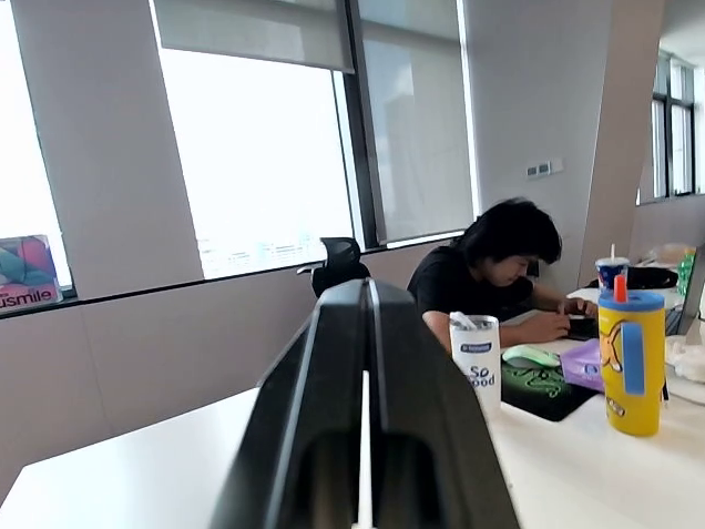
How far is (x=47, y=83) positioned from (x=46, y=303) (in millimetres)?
845

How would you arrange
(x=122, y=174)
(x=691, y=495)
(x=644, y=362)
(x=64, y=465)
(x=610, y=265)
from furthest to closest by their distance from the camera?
(x=122, y=174), (x=610, y=265), (x=64, y=465), (x=644, y=362), (x=691, y=495)

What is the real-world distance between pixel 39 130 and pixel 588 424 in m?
1.92

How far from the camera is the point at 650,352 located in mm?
465

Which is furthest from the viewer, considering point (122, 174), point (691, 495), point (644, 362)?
point (122, 174)

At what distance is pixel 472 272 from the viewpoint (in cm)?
107.9

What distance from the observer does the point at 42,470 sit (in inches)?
23.11

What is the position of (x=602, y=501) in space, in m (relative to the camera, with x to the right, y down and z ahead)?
(0.297, 0.283, 0.380)

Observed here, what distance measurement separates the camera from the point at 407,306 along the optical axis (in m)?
0.08

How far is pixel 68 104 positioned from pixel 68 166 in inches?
9.42

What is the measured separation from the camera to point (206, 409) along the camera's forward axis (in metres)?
0.74

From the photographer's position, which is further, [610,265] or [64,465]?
[610,265]

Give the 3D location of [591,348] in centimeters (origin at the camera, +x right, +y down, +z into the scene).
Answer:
(46.4, 16.4, 64.1)

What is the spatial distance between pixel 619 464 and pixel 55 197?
184.1cm

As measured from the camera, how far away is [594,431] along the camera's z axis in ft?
1.68

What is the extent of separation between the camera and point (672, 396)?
1.885 ft

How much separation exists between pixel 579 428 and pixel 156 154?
5.643 ft

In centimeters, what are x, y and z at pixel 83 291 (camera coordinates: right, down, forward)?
(-109.6, 11.0, 138.6)

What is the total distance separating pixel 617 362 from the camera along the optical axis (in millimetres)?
497

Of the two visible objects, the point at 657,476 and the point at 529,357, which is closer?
the point at 657,476

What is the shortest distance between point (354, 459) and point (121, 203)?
1.71 meters

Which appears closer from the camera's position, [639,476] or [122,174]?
[639,476]

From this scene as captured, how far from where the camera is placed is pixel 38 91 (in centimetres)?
129.8
